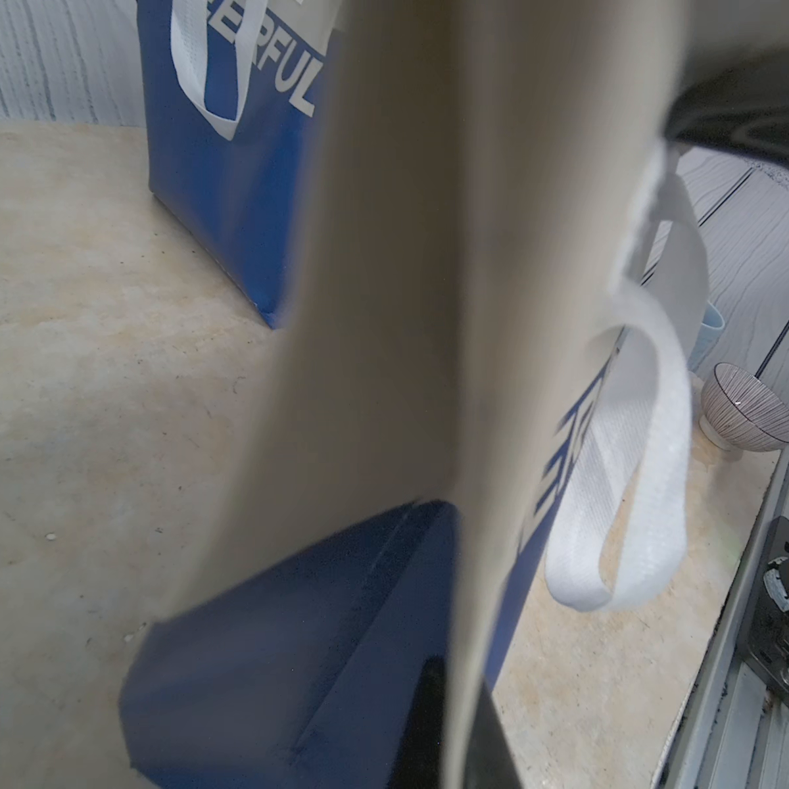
Query: Tell me how much farther the gripper must advance to line up with the white handle at 189,42. (in m) Round it.
Result: 0.28 m
Query: Distance and direction, both horizontal and vertical, from the gripper's aim to the white handle at 189,42, in m? Round it.
Result: 0.16 m to the left, 0.16 m up
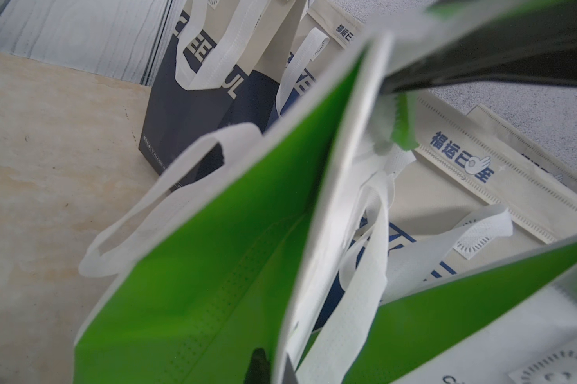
Query: Tell me how much farther the gripper must advance to line up with the white handle at 223,56. (in m) Round it.
Result: 0.21 m
Query: Distance and direction, both horizontal and vertical, from the gripper's aim to the white handle at 223,56, in m? Round it.
Result: 0.04 m to the left, 0.10 m up
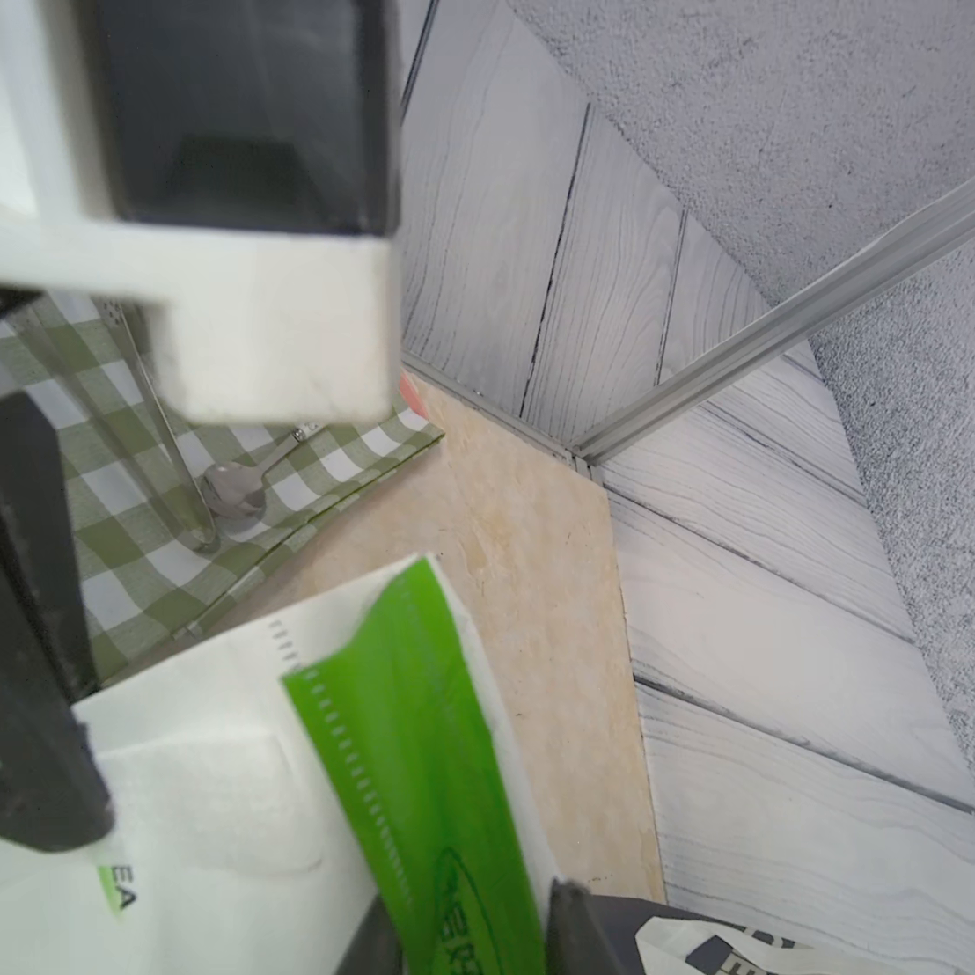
Query: Tell me how much farther the gripper must advance to line up with the spoon. (in m) Round it.
Result: 0.26 m
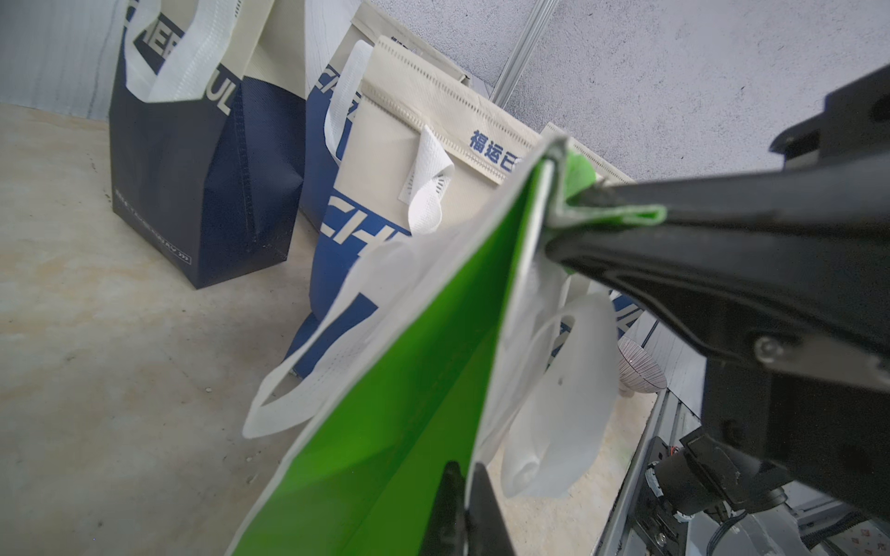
Query: Tell me how much farther the gripper must advance to line up with the navy bag at 208,161. (in m) Round it.
Result: 0.18 m
